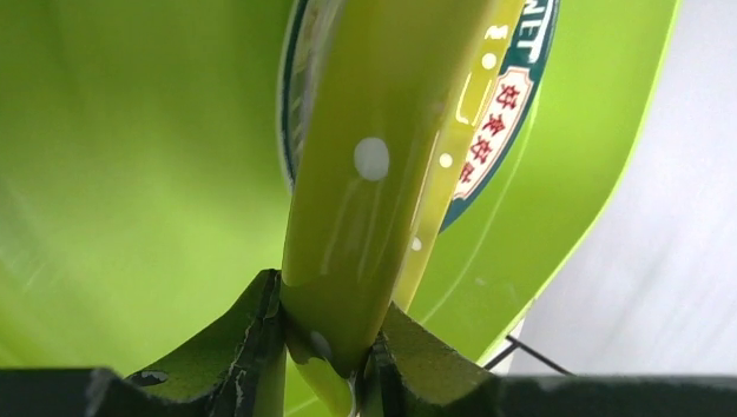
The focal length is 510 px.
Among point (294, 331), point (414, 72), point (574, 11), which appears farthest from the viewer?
point (574, 11)

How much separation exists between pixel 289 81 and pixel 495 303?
0.653ft

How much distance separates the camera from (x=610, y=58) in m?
0.317

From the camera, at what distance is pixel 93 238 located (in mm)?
179

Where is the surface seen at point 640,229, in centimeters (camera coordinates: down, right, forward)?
(2.1, 27.2, 53.3)

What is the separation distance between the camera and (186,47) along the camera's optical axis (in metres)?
0.176

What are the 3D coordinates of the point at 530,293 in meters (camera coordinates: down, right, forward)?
(0.053, 0.098, 0.320)

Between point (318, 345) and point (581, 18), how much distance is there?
286 millimetres

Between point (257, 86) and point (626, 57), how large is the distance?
0.225m

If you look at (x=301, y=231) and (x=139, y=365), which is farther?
(x=139, y=365)

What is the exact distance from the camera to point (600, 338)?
2.017ft

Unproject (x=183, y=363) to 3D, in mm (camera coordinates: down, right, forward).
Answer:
(24, -29, 77)

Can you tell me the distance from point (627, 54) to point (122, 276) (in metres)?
0.296

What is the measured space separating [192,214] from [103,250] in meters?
0.038

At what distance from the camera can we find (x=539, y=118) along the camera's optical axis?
361 millimetres

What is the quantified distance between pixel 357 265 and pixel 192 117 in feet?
0.400

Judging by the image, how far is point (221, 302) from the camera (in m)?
0.241

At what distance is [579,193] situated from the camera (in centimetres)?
35.6

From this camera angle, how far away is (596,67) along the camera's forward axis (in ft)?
1.065

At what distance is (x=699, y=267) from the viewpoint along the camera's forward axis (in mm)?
509

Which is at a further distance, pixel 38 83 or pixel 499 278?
pixel 499 278

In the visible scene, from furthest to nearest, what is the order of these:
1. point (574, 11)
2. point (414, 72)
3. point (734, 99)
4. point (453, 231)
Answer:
point (734, 99)
point (453, 231)
point (574, 11)
point (414, 72)

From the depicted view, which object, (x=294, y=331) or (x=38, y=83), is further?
(x=38, y=83)
